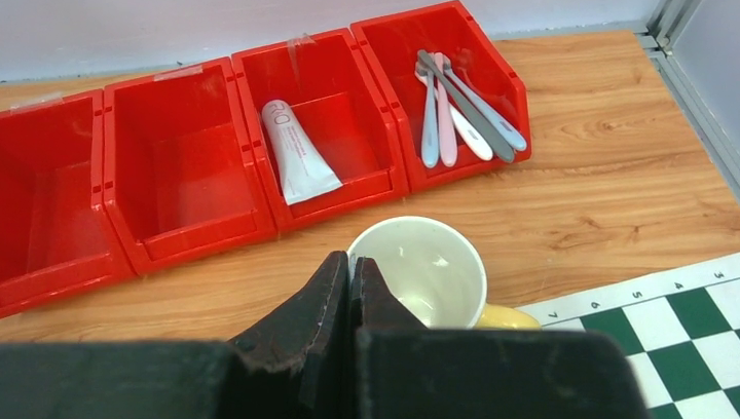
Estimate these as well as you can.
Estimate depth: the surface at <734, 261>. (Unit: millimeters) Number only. 372
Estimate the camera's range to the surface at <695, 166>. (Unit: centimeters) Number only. 42.7
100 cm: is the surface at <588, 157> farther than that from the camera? no
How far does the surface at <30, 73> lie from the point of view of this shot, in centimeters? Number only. 55.3
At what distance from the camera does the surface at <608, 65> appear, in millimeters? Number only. 509
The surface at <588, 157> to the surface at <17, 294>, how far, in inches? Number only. 20.5
